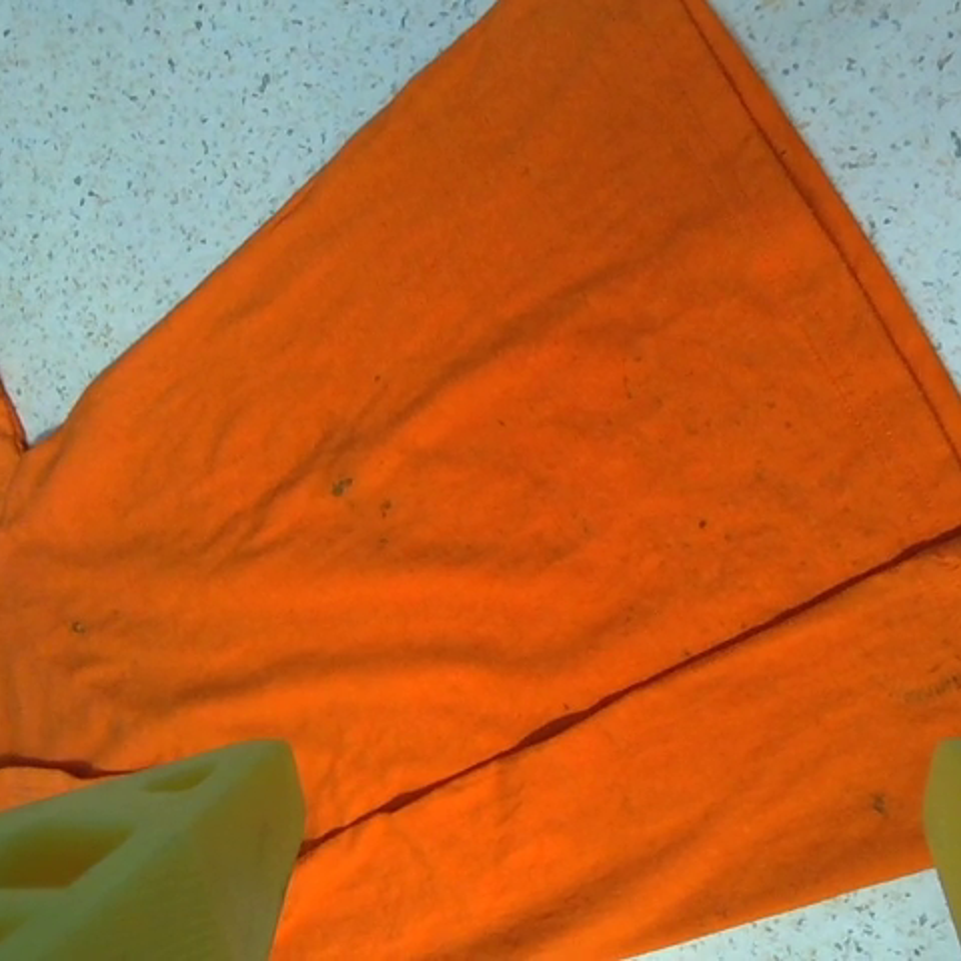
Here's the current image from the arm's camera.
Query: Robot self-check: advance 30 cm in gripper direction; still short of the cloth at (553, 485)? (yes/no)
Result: No
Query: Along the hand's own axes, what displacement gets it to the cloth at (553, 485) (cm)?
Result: Left 2.0 cm / down 5.7 cm / forward 19.6 cm
